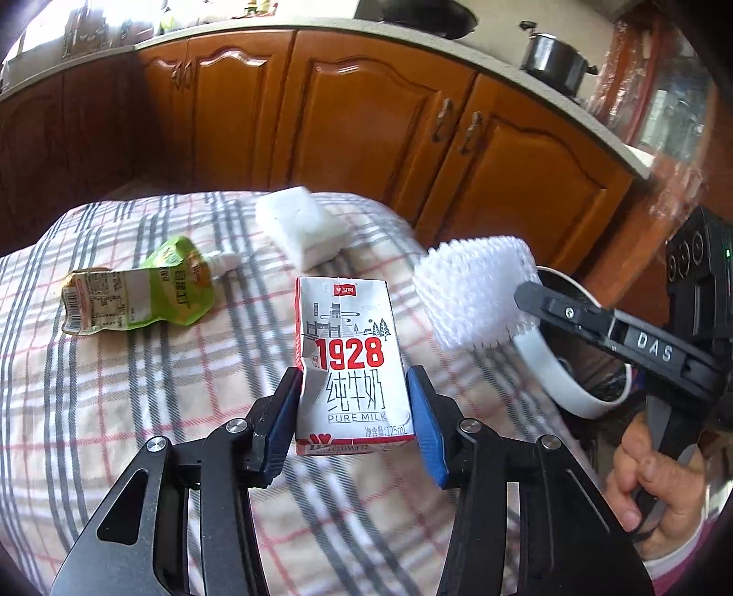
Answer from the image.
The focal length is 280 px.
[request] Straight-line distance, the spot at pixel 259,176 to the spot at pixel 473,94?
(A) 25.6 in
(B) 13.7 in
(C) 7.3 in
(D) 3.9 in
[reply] A
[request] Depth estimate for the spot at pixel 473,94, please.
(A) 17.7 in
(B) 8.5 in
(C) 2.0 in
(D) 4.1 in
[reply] A
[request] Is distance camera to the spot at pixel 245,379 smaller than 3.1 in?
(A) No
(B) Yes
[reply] A
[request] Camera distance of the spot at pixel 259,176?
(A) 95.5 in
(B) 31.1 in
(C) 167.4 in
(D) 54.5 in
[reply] B
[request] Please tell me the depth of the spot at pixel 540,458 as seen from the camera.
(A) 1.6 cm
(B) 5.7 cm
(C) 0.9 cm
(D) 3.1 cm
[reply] B
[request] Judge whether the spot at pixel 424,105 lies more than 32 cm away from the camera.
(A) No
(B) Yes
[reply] B
